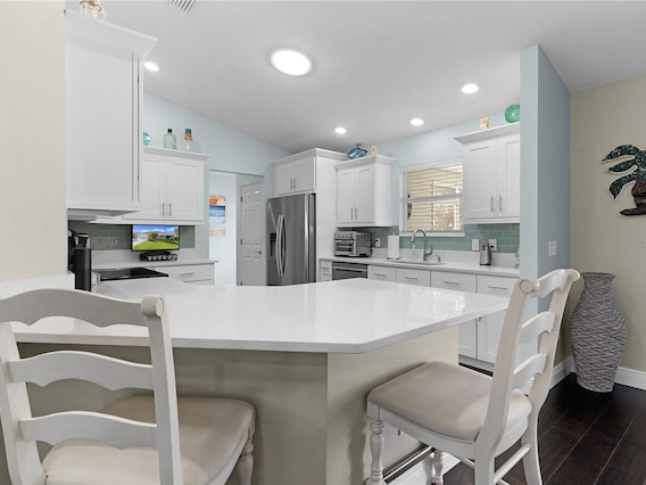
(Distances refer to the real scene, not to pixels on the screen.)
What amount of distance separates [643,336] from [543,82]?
2157 millimetres

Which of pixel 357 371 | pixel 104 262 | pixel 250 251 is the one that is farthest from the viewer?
pixel 250 251

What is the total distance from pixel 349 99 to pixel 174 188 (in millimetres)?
2291

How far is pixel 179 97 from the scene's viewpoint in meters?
4.59

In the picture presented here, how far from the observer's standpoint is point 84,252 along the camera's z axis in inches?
70.4

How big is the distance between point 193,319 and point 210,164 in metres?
4.24

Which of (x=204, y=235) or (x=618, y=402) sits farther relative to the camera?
(x=204, y=235)

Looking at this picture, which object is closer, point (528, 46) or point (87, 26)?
point (87, 26)

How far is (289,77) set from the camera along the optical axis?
378 cm

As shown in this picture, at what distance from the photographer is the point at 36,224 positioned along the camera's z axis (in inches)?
55.2

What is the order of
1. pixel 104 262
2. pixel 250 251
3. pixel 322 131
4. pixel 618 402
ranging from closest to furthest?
pixel 618 402, pixel 104 262, pixel 322 131, pixel 250 251

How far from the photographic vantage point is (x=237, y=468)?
1.24 meters

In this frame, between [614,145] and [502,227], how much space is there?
44.1 inches

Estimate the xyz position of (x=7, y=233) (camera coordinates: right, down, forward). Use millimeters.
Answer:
(-1096, -30, 1281)

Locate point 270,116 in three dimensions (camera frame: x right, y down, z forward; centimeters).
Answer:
(-68, -161, 478)

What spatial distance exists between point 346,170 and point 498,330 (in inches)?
110

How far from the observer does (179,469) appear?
0.78 meters

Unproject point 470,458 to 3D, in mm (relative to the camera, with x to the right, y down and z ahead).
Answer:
(433, 635, 1113)

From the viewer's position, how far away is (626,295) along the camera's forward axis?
311cm

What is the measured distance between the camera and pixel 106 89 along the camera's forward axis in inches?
68.7

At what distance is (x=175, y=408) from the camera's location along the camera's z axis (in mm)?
772

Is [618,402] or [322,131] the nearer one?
[618,402]

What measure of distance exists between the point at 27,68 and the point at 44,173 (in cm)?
38
